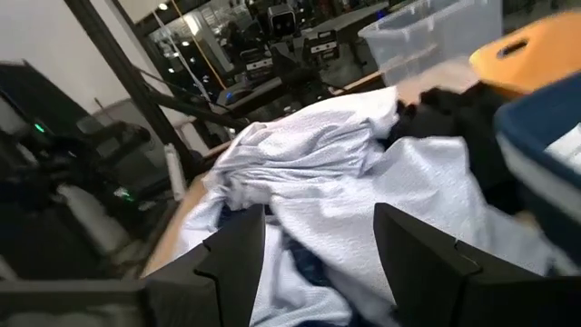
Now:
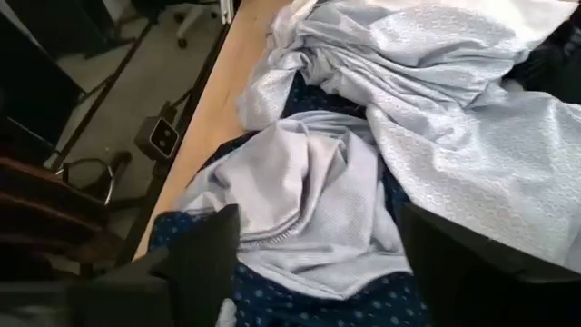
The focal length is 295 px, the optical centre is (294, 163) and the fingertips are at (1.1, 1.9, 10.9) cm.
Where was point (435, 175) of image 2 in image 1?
[330, 224]
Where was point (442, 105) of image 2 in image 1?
[336, 179]
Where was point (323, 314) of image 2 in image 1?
out of view
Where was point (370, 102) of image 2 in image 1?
[271, 193]
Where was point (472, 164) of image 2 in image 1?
[361, 204]
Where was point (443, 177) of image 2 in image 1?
[337, 221]
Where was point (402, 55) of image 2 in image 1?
[287, 154]
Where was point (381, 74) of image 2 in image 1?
[277, 172]
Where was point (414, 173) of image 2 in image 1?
[315, 231]
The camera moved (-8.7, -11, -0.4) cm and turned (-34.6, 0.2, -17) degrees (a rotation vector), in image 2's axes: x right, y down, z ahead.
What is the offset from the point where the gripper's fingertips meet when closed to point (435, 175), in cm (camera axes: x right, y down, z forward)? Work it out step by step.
In image 1: (330, 224)
Lens distortion: small
With the camera's turn undone = (330, 224) rotated by (34.6, -0.2, 17) degrees = (338, 50)
Disparity in y = 50 − 175 = -125 px
Pixels from centre = 50 − 163 = -113 px
Depth = (focal length × move down − pixels from centre × move ahead) ÷ disparity = (295 × (-11) − (-113) × (-0.4)) ÷ (-125) = (-3245 − 45.2) ÷ (-125) = -3290.2 ÷ (-125) = 26.3 cm
Right of the camera = (x − centre x) × depth ÷ focal length = (435 − 294) × 26.3 ÷ 295 = 12.6 cm
Down from the camera = (y − centre y) × depth ÷ focal length = (175 − 163) × 26.3 ÷ 295 = 1.1 cm
From the fingertips = (right, down, depth) − fingertips = (12.6, 1.1, 26.3) − (1.1, 1.9, 10.9) = (11.5, -0.8, 15.4) cm
Would the fingertips close on that exact spot? no
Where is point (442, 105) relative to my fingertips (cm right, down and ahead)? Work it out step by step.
In image 1: (336, 179)
Lens distortion: small
With the camera's turn undone = (336, 179) rotated by (34.6, -0.2, 17) degrees = (364, 0)
Disparity in y = 0 − 105 = -105 px
Pixels from centre = 0 − 163 = -163 px
Depth = (focal length × move down − pixels from centre × move ahead) ÷ disparity = (295 × (-11) − (-163) × (-0.4)) ÷ (-105) = (-3245 − 65.2) ÷ (-105) = -3310.2 ÷ (-105) = 31.5 cm
Right of the camera = (x − centre x) × depth ÷ focal length = (442 − 294) × 31.5 ÷ 295 = 15.8 cm
Down from the camera = (y − centre y) × depth ÷ focal length = (105 − 163) × 31.5 ÷ 295 = -6.2 cm
From the fingertips = (right, down, depth) − fingertips = (15.8, -6.2, 31.5) − (1.1, 1.9, 10.9) = (14.7, -8.1, 20.6) cm
Would the fingertips close on that exact spot? no
